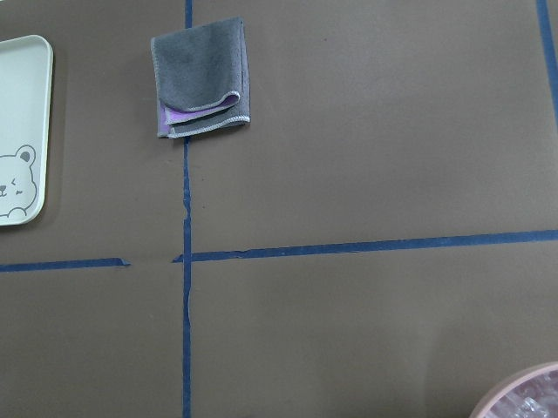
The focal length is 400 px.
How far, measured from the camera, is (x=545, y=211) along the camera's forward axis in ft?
1.28

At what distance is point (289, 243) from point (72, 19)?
1.461 ft

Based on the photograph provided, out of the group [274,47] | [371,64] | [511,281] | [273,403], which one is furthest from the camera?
[274,47]

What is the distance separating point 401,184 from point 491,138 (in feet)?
0.33

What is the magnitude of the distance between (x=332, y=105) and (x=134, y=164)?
25.3 centimetres

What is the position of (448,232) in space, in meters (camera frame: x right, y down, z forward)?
(0.170, 0.025, 0.407)

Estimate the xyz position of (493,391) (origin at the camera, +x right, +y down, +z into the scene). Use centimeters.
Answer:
(16.6, 14.3, 31.1)

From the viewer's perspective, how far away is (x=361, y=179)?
0.44 metres

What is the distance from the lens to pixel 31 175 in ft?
1.76

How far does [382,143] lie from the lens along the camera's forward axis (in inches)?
17.21

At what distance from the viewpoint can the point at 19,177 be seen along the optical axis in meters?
0.54

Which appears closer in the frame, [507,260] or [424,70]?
[507,260]

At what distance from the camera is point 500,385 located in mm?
311

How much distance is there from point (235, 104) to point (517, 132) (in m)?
0.30

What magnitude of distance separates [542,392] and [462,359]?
2.83 inches

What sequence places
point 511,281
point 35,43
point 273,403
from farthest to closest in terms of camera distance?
point 35,43 → point 273,403 → point 511,281

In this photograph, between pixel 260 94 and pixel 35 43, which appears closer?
pixel 260 94

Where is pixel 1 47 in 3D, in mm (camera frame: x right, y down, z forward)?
(-405, -233, 582)

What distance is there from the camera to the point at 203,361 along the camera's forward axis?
0.44 metres

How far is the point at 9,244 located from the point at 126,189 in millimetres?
184

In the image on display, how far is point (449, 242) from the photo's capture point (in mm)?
405

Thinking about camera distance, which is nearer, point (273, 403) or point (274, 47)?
point (273, 403)

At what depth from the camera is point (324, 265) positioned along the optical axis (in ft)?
1.41
